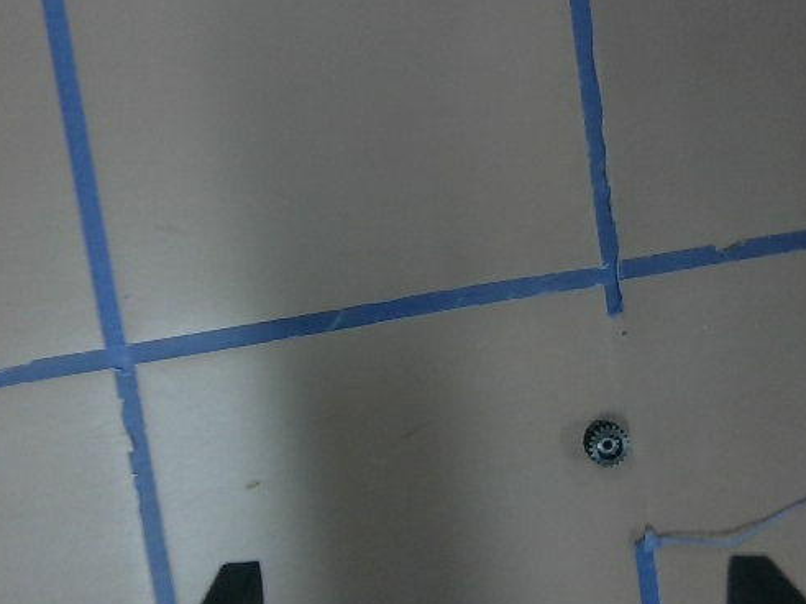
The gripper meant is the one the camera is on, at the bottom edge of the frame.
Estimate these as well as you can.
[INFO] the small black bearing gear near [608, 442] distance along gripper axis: 22 cm
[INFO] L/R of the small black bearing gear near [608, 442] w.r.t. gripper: Right
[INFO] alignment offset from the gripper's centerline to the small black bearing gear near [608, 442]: Right by 8 cm, then down by 4 cm
